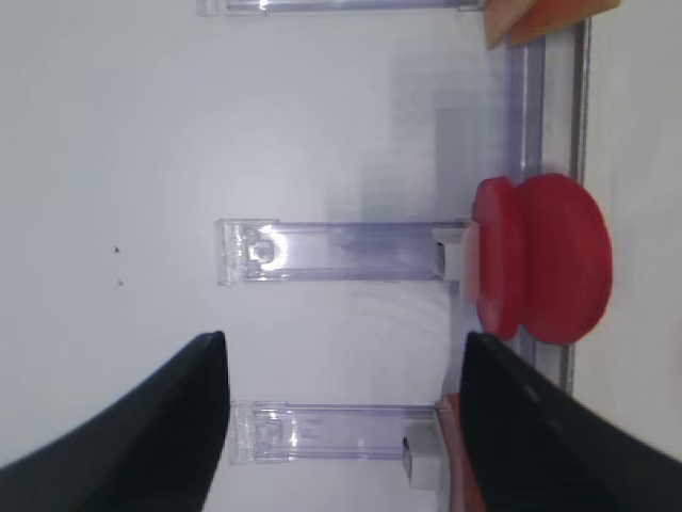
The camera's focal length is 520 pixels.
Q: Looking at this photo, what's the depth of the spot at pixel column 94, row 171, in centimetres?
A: roughly 30.8 centimetres
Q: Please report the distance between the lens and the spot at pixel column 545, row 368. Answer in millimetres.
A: roughly 315 millimetres
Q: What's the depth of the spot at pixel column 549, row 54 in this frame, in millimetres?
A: roughly 288 millimetres
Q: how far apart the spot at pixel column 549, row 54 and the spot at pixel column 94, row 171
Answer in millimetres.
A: roughly 267 millimetres
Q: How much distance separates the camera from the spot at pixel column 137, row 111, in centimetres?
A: roughly 30.2 centimetres
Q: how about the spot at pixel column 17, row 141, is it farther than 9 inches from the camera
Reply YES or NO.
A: YES
